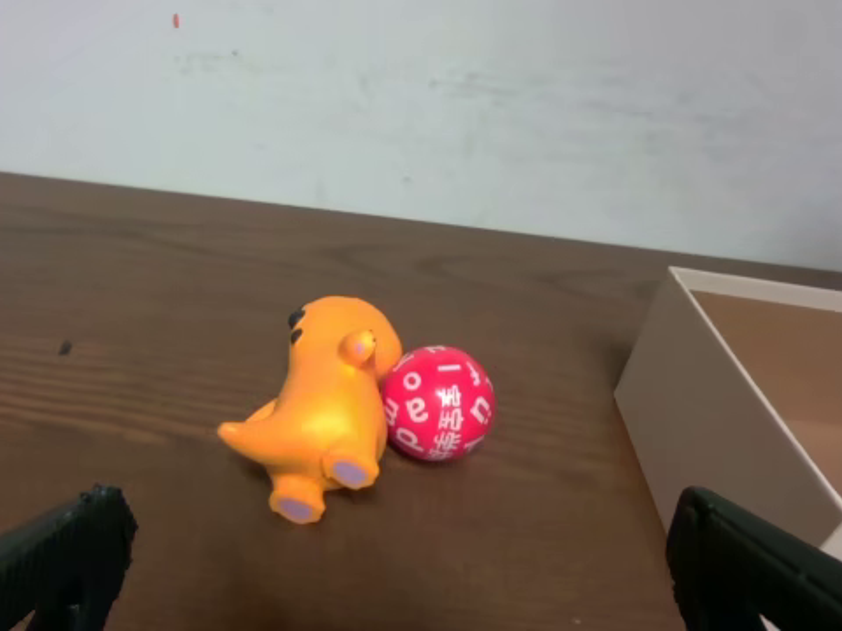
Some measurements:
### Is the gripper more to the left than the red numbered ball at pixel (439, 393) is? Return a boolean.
true

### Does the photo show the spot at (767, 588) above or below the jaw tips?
below

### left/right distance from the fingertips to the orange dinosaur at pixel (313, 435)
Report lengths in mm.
left by 34 mm

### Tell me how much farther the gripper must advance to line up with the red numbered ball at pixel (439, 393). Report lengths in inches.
6.9 in

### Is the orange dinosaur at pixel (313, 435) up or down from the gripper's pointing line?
down

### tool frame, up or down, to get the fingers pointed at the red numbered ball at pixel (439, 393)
down

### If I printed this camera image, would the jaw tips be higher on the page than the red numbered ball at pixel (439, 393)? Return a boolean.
false

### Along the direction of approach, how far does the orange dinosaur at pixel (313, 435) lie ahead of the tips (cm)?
13.4 cm

